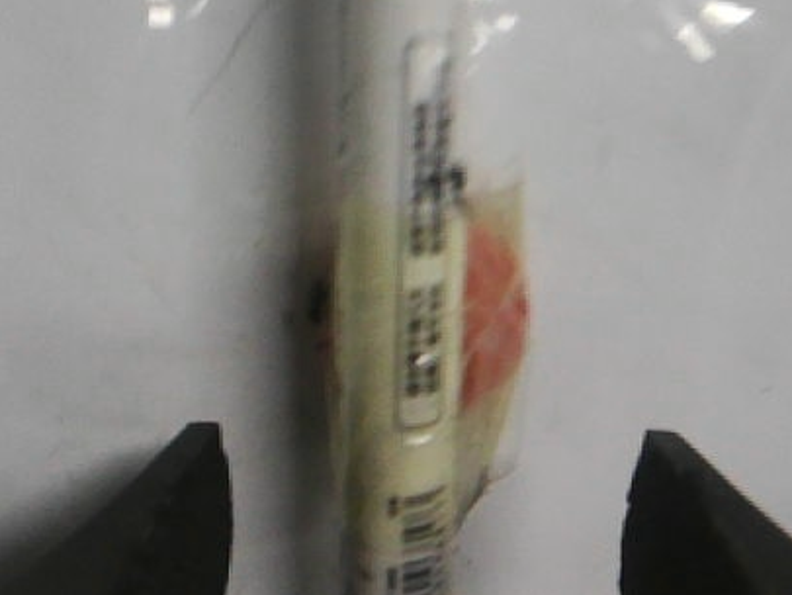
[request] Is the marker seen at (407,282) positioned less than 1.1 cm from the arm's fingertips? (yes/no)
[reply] No.
